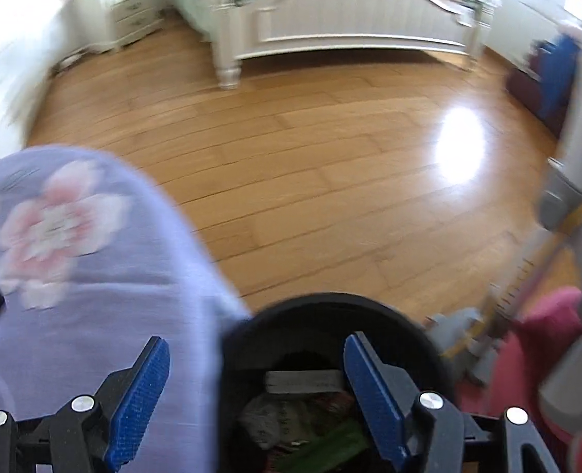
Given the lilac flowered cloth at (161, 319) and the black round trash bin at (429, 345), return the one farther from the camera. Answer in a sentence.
Of the lilac flowered cloth at (161, 319) and the black round trash bin at (429, 345), the camera is farther from the black round trash bin.
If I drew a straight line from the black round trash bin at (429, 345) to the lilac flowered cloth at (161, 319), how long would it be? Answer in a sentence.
The distance separating the black round trash bin at (429, 345) and the lilac flowered cloth at (161, 319) is roughly 26.1 centimetres.
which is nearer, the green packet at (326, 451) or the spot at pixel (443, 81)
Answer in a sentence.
Measured from the camera, the closer of the green packet at (326, 451) and the spot at pixel (443, 81) is the green packet at (326, 451).
